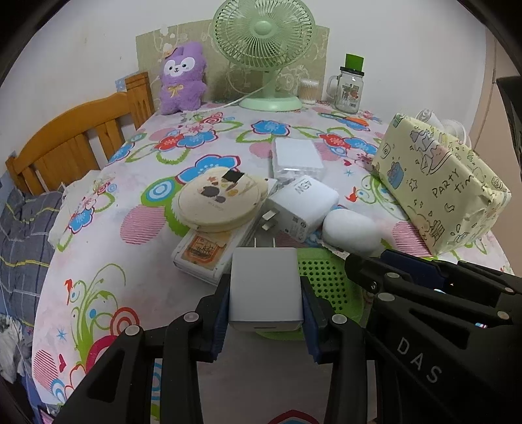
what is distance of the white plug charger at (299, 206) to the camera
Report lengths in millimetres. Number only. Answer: 163
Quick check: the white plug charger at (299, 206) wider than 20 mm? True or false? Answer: True
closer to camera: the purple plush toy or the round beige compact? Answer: round beige compact
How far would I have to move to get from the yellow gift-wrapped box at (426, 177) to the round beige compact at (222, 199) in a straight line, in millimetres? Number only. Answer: 208
